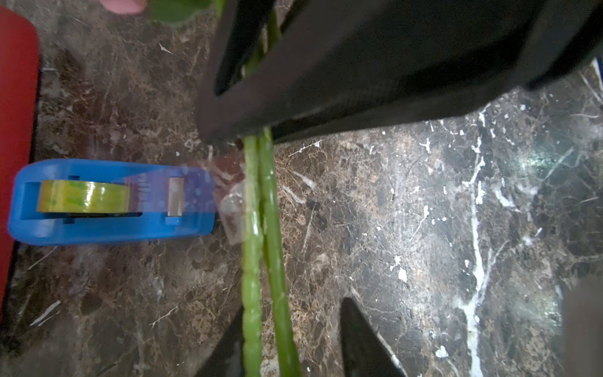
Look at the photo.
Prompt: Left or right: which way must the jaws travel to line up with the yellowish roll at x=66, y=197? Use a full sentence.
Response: Measured against the claw, the yellowish roll at x=66, y=197 lies left.

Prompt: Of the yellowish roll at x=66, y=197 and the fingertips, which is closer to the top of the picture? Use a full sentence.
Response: The yellowish roll at x=66, y=197 is nearer the top of the picture than the fingertips.

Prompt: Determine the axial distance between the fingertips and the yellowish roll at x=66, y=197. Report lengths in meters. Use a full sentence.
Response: The axial distance from the jaws to the yellowish roll at x=66, y=197 is 0.047 m.

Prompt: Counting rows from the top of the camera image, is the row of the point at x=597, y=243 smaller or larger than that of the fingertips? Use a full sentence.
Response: The row number is smaller for the point at x=597, y=243.

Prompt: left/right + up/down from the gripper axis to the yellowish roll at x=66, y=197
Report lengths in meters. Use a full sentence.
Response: The in-plane displacement from the gripper axis to the yellowish roll at x=66, y=197 amounts to 0.138 m left and 0.027 m up.

